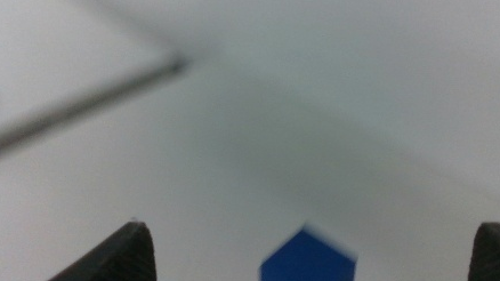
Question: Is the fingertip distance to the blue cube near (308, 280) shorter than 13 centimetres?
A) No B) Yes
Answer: A

